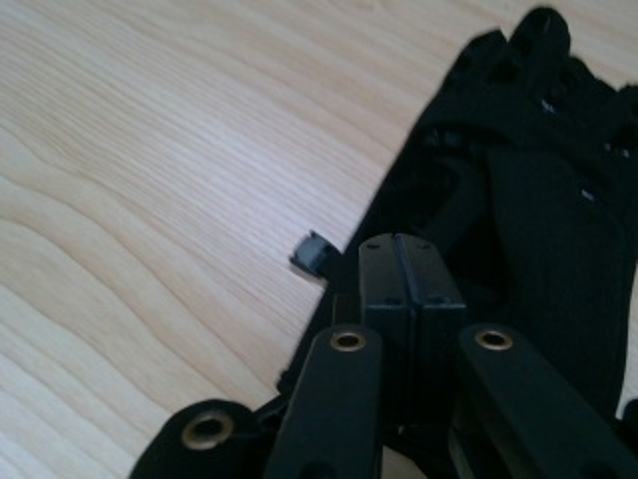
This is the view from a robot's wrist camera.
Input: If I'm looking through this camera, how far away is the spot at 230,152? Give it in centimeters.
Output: 18.0 cm
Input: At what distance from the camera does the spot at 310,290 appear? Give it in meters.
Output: 0.150 m
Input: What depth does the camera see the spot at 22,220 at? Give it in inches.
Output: 6.6 in
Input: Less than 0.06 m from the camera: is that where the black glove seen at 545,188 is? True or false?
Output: False
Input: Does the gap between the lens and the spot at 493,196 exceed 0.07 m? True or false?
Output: True
